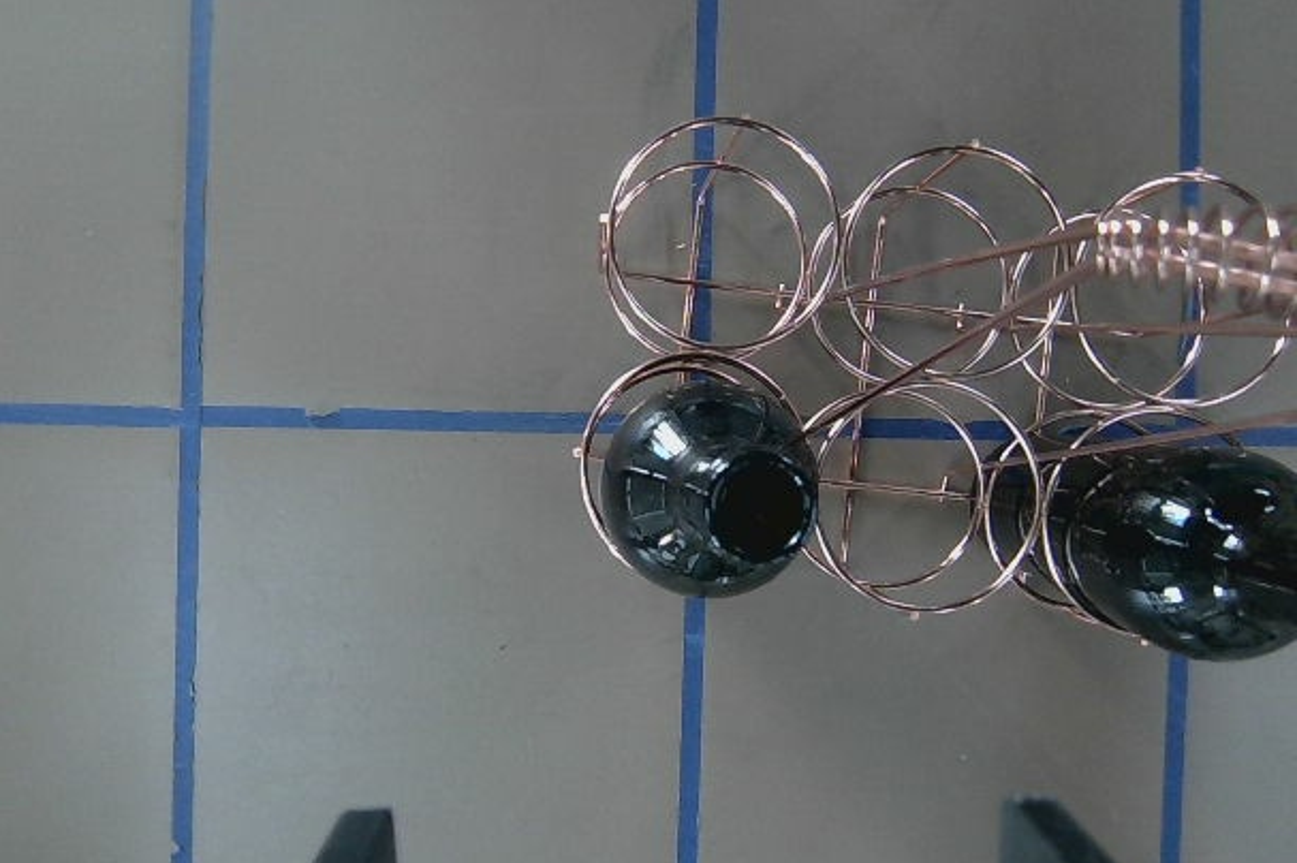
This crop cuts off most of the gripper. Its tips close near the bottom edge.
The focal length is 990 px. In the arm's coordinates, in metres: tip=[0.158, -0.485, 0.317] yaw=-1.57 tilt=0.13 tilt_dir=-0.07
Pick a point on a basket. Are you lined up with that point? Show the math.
Basket: pixel (911, 332)
Going straight down, the gripper lands at: (640, 606)
Error right in the picture ≈ 0.132 m
Error up in the picture ≈ 0.130 m
Picture right, in the arm's axes = (cos(yaw), sin(yaw)) = (cos(-1.57), sin(-1.57)) = (0.001, -1.000)
Picture up, in the arm's axes = (-sin(yaw), cos(yaw)) = (1.000, 0.001)
Move = error right * picture right + error up * picture up = 0.132 * (0.001, -1.000) + 0.130 * (1.000, 0.001) = (0.130, -0.132) m
New position = tip + move = (0.158, -0.485) + (0.130, -0.132) = (0.288, -0.617) m
Distance to move = sqrt(0.130^2 + (-0.132)^2) = 0.185 m
Lined up (within 0.02 m)? 0.185 >= 0.02, so no
